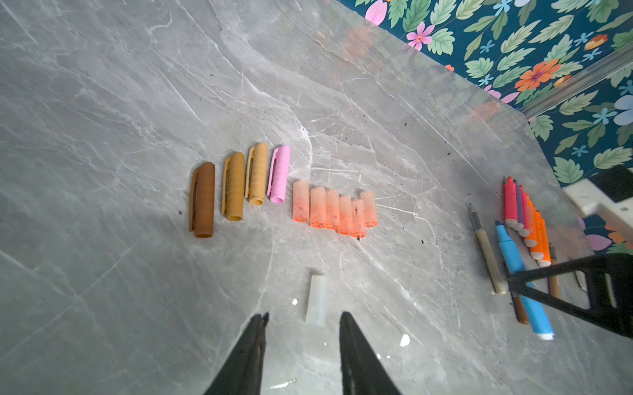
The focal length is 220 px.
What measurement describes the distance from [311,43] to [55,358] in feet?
1.28

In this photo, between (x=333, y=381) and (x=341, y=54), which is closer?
(x=333, y=381)

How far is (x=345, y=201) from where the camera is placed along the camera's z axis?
0.23 metres

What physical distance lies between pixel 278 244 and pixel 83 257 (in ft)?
0.42

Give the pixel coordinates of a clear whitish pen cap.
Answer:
(316, 301)

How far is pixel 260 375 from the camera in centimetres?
9.0

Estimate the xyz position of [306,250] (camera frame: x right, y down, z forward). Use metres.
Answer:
(0.001, 0.045, 0.203)

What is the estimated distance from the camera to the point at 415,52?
483mm

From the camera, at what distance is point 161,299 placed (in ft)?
0.48

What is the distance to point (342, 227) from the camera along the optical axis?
0.711ft

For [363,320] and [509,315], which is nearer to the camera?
[363,320]

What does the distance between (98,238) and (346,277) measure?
0.623 feet

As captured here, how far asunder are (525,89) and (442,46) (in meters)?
0.32

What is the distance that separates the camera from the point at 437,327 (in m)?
0.23

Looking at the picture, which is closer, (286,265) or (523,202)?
(286,265)

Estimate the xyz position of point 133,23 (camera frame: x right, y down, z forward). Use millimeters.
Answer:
(-165, -159, 212)

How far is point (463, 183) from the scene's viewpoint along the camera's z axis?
1.207ft

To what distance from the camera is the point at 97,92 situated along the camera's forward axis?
0.575ft
